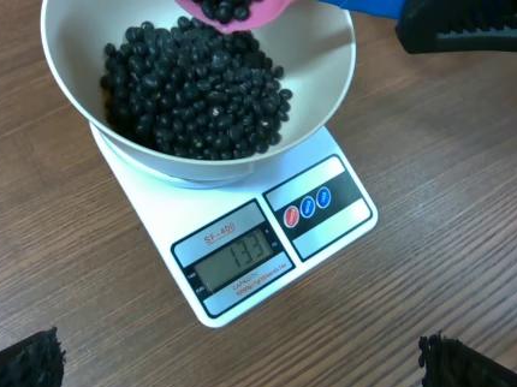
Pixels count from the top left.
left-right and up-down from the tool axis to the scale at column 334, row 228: 5.9 centimetres right, 5.9 centimetres down.
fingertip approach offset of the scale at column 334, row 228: 17.8 centimetres.
